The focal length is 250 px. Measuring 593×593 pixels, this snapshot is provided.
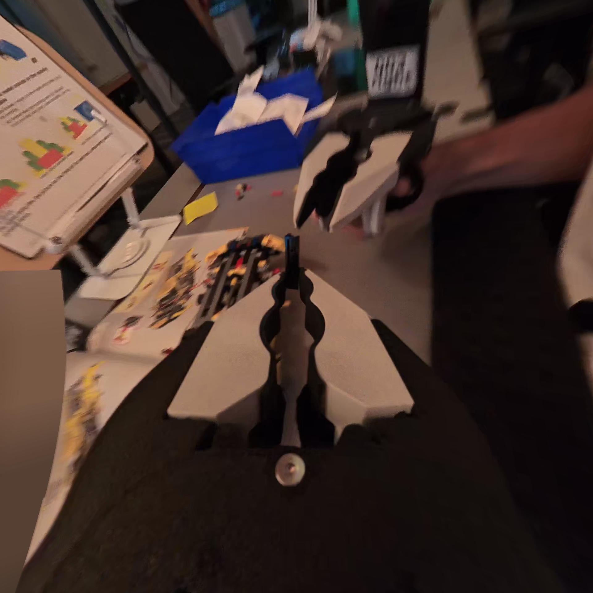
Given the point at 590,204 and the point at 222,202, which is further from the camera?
the point at 222,202

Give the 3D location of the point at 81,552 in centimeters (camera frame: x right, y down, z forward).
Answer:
(-3.5, 4.1, 4.0)

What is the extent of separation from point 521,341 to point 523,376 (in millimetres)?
28

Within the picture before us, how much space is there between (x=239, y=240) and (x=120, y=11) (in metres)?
1.320

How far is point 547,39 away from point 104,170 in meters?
1.085

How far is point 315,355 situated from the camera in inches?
3.18

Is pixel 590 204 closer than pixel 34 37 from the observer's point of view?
Yes

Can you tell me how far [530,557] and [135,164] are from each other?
568 millimetres

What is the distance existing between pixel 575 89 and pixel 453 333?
1.093m

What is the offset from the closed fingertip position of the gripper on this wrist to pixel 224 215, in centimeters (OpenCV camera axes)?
(-14.6, -15.0, 35.0)

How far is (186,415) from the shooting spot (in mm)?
63

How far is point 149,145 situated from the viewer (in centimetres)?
47.1

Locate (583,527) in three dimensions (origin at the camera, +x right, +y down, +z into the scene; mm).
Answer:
(161, 130, 140)

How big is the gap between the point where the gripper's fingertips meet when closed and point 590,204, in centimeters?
27.9

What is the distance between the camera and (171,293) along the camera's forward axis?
40.8 centimetres

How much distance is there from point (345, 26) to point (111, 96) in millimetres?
1529

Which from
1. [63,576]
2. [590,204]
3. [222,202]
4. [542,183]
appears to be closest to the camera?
[63,576]

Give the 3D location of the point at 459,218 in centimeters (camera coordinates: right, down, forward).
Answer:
(18.7, -9.0, 28.6)

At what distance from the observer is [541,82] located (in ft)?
2.325

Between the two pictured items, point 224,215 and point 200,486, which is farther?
point 224,215

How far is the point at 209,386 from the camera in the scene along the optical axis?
7.0 cm

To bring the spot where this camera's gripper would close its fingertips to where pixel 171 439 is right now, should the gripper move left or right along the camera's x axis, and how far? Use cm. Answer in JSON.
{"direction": "left", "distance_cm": 2.9}

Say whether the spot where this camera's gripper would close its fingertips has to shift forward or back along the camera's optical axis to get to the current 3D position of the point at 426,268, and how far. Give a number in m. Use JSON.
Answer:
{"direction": "forward", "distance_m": 0.133}

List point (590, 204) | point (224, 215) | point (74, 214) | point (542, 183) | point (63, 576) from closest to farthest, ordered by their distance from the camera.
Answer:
point (63, 576) < point (590, 204) < point (542, 183) < point (74, 214) < point (224, 215)

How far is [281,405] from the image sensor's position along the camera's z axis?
254 millimetres

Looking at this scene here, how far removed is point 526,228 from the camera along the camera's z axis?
25.1 cm

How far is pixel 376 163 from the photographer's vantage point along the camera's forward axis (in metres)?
0.164
